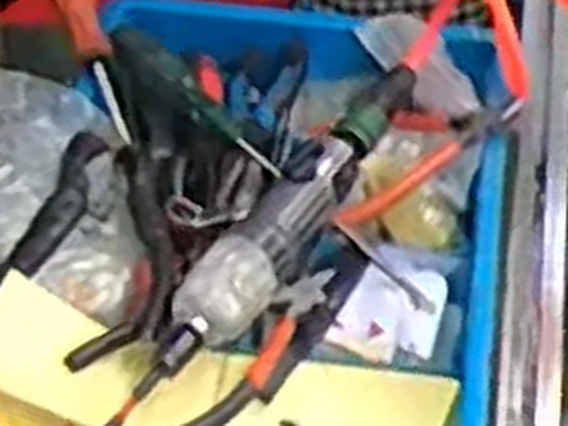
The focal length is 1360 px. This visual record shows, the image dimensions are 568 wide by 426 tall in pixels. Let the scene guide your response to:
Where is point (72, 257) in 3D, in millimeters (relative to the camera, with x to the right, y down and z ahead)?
(-118, 25, 779)

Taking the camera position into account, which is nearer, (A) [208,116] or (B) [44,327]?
(B) [44,327]

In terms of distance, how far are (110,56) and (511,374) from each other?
0.323 m

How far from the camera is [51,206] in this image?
79.7 centimetres

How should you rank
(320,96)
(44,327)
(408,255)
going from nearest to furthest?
(44,327), (408,255), (320,96)

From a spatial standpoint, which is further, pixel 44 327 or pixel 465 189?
pixel 465 189

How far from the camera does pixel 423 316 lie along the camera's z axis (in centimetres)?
80.6

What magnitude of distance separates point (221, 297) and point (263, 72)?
0.246m

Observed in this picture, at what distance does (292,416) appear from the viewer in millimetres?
746

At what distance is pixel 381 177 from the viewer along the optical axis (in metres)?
0.851

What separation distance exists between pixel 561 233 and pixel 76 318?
37.0cm

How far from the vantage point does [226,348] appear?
2.463 feet

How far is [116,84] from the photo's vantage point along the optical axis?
89.4cm

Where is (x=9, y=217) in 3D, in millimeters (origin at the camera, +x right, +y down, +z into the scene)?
(-154, 3, 789)

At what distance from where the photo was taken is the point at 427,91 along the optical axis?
865 mm

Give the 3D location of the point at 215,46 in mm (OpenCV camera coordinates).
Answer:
(-45, -111, 921)

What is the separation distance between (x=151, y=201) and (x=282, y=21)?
196 millimetres

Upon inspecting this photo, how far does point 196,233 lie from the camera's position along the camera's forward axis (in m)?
0.822

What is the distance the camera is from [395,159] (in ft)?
2.772

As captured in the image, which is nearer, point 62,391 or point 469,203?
point 62,391

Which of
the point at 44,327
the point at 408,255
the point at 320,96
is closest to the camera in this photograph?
the point at 44,327

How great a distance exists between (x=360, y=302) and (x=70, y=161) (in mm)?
191

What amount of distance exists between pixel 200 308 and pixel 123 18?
274 mm
